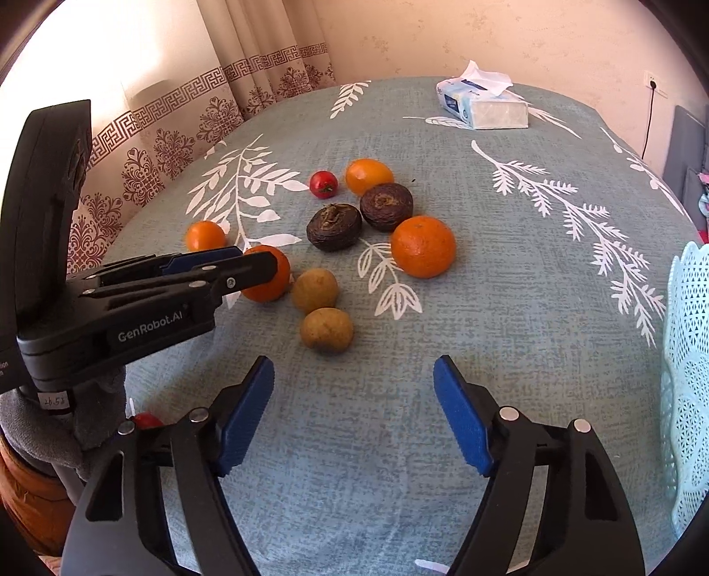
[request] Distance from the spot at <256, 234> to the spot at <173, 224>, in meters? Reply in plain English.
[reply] It's about 0.16 m.
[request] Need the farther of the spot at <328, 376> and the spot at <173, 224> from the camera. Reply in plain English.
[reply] The spot at <173, 224> is further away.
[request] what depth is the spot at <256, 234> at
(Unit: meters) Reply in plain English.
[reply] It's roughly 0.23 m from the lens.
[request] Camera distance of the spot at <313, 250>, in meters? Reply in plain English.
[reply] 0.20 m or so.
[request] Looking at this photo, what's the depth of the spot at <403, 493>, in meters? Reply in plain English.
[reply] 0.09 m or so.
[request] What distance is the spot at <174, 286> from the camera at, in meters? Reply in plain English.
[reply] Approximately 0.09 m.
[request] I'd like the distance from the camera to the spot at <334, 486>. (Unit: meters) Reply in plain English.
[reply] Maybe 0.10 m.
